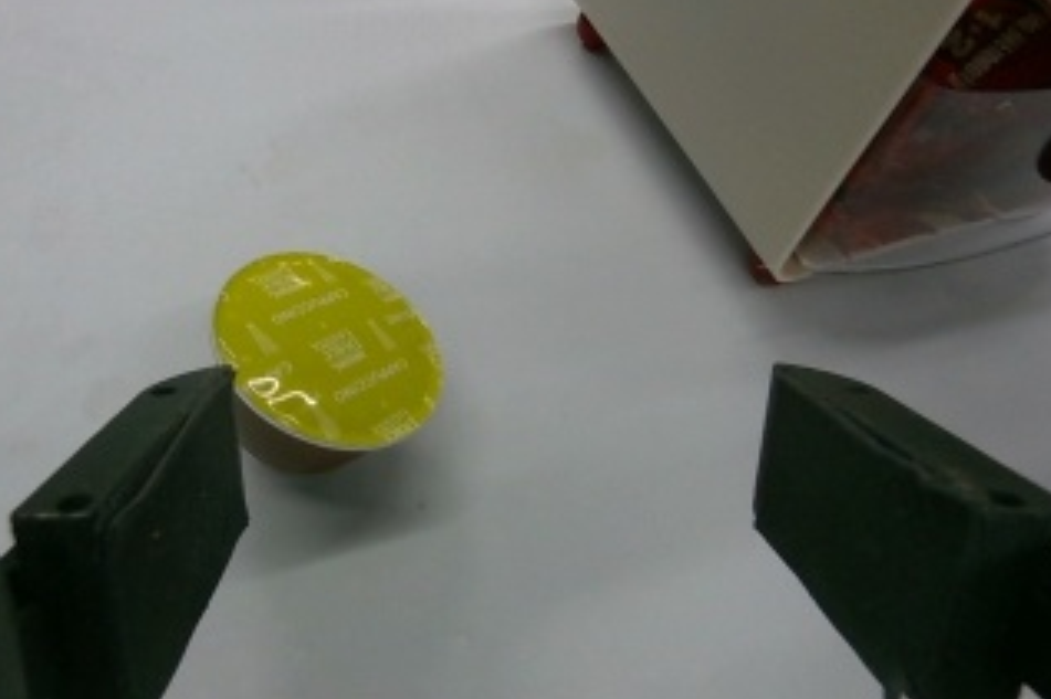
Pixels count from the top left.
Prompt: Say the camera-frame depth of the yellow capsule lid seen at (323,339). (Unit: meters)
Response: 0.155

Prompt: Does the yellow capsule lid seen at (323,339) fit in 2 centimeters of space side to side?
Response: no

